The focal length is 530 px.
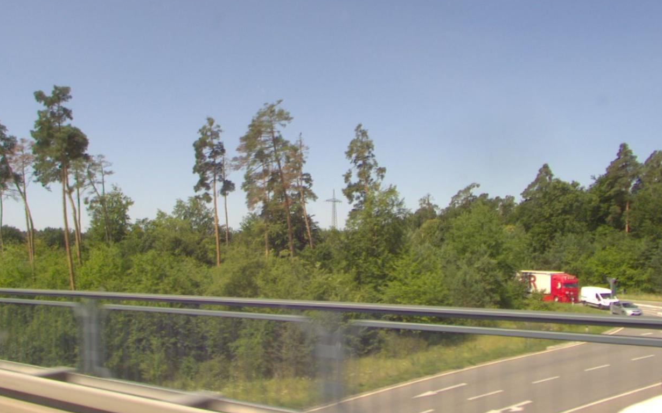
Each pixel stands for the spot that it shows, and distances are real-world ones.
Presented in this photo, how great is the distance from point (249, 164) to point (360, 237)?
15337mm

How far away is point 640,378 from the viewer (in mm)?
35568

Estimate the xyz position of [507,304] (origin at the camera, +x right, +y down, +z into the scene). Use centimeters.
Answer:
(2428, 1322, 7598)

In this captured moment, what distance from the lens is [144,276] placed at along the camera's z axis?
4424cm

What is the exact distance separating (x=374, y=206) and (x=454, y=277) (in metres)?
14.8

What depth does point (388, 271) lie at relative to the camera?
57275mm

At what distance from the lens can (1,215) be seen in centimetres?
6876

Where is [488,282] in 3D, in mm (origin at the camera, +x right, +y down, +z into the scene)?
(20466, 9711, 71923)

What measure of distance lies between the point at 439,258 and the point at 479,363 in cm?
4250

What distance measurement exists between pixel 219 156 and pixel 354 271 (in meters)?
22.8

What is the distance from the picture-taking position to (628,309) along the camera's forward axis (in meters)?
62.4

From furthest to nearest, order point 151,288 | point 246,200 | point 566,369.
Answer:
point 246,200
point 151,288
point 566,369

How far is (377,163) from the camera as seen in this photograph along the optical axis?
230 ft

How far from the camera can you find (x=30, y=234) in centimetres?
6377

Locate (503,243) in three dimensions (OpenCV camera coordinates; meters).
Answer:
(25.09, 5.46, 81.36)

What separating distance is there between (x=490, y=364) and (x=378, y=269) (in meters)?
20.3

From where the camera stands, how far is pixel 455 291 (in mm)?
60593

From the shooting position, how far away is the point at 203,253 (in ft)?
222

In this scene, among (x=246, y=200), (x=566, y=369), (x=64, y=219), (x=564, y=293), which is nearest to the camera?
(x=566, y=369)

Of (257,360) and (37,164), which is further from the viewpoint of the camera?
(37,164)

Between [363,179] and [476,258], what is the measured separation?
2420cm

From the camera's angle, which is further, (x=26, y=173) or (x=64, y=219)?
(x=26, y=173)

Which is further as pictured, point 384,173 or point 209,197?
point 384,173
